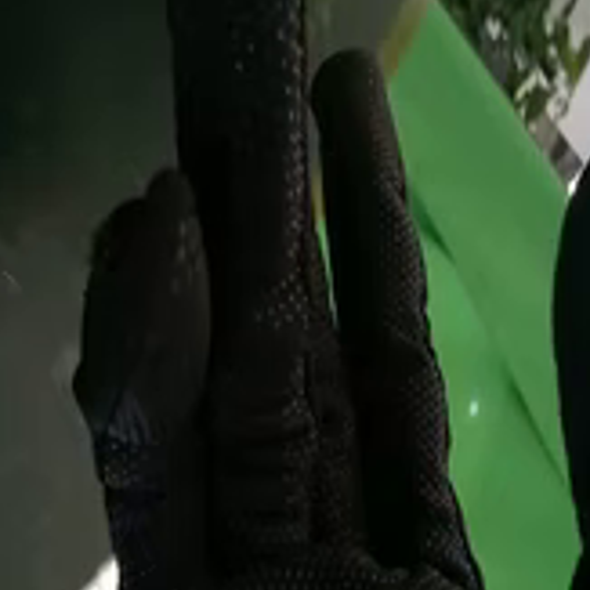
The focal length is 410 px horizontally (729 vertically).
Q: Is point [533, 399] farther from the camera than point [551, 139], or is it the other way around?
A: point [551, 139]
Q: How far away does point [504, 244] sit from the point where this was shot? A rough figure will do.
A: 1.3 m
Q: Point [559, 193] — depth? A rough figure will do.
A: 1.3 m
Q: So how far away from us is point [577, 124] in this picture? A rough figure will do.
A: 2.8 m
